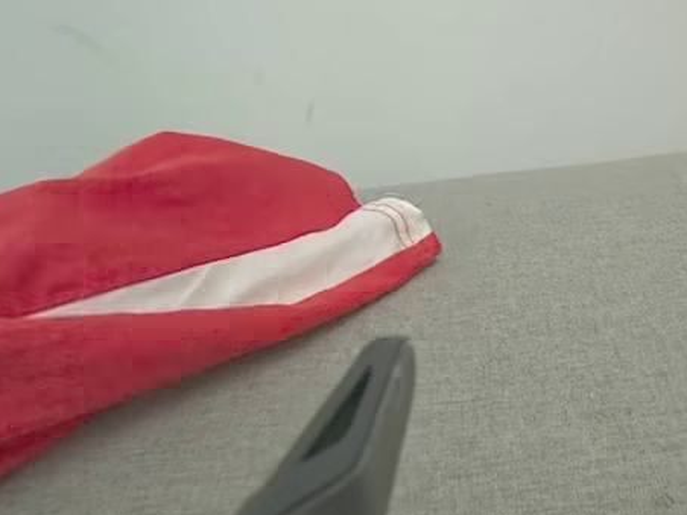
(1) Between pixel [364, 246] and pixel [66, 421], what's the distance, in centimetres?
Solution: 12.0 cm
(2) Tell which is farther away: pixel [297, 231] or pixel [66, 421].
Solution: pixel [297, 231]
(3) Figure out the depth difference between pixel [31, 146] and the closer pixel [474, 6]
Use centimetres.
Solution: 10.5 cm
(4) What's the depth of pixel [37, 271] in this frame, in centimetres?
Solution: 28.6 cm
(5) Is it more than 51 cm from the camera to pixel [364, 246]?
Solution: no
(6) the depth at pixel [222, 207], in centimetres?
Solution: 31.3 cm
